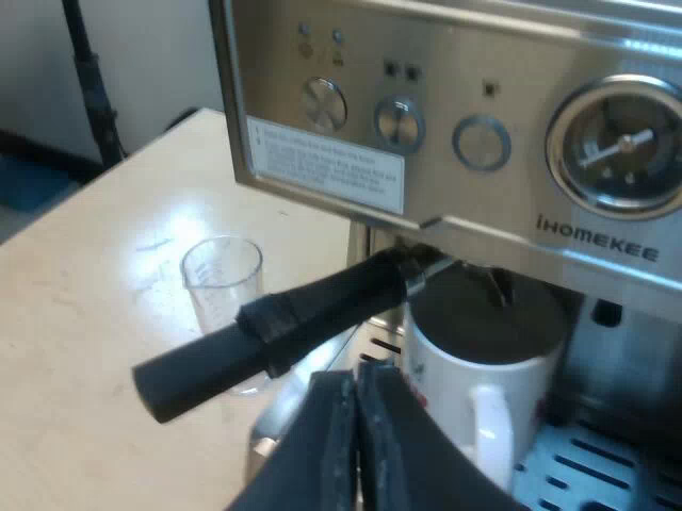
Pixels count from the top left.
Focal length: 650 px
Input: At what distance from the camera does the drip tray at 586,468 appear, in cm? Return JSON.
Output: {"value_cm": 37.2}
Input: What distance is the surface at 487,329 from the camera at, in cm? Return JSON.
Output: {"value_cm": 32.2}
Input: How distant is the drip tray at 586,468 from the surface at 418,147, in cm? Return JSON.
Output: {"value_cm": 23.8}
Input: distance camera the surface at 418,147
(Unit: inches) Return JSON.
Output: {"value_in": 9.1}
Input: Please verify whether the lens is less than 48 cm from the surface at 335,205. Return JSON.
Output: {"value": true}
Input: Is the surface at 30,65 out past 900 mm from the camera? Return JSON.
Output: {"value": true}
